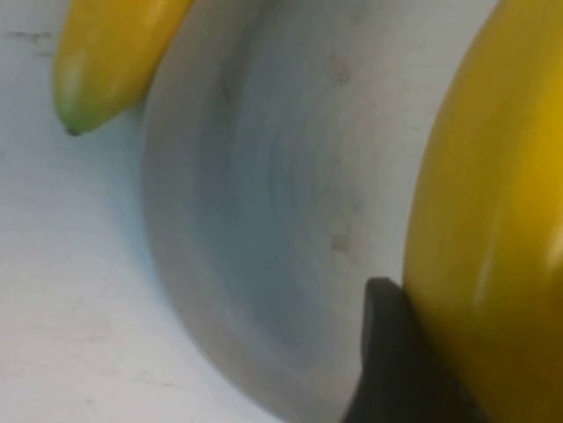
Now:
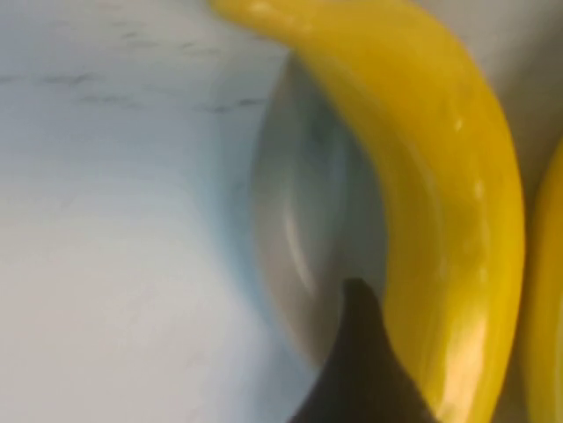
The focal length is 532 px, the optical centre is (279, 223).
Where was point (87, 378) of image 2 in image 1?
[20, 326]
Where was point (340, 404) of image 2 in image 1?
on the gripper
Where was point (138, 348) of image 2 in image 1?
[74, 299]
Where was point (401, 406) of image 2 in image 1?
on the gripper
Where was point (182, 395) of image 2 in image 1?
[113, 353]
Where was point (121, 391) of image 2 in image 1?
[53, 343]
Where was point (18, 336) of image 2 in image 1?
out of view
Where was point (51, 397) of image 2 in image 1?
out of view
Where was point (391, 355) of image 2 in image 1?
on the gripper
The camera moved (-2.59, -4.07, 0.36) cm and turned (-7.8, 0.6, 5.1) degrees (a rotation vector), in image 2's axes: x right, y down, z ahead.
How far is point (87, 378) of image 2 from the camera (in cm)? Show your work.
Match in image 1: (20, 326)
Lens distortion: small
Corrected for the turn = (20, 326) rotated by (7.8, -0.6, -5.1) degrees = (25, 275)
Disparity in y = 275 - 378 = -103 px
Pixels from centre = 275 - 223 = 52 px
Depth = (focal length * move down - pixels from centre * move ahead) / disparity = (532 * (-4.07) - 52 * 0.36) / (-103) = (-2165.24 - 18.72) / (-103) = -2183.96 / (-103) = 21.2 cm
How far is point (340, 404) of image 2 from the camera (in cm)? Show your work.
Match in image 1: it moves with the camera, so can't triangulate
Depth by eye ≈ 6.9 cm
